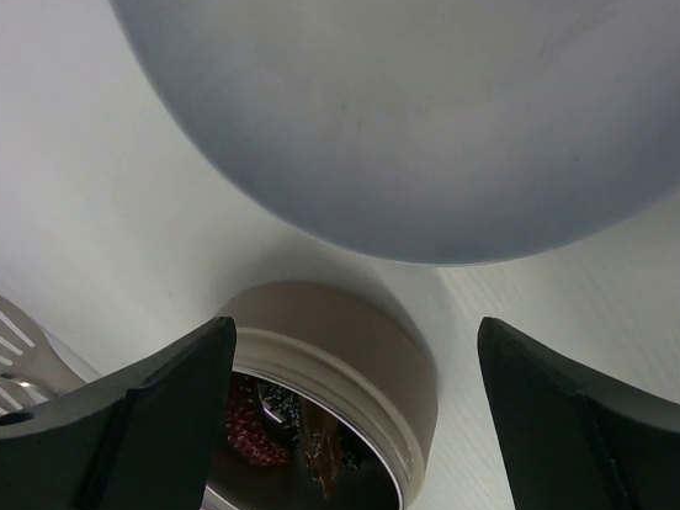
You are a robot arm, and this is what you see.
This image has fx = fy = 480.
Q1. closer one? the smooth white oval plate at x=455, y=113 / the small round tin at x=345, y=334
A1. the smooth white oval plate

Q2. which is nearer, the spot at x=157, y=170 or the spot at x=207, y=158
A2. the spot at x=207, y=158

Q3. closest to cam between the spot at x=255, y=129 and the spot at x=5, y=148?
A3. the spot at x=255, y=129

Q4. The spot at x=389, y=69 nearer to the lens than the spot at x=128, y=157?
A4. yes

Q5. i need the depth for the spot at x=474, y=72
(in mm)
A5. 134 mm

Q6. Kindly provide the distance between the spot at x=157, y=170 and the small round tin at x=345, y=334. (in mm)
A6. 106 mm

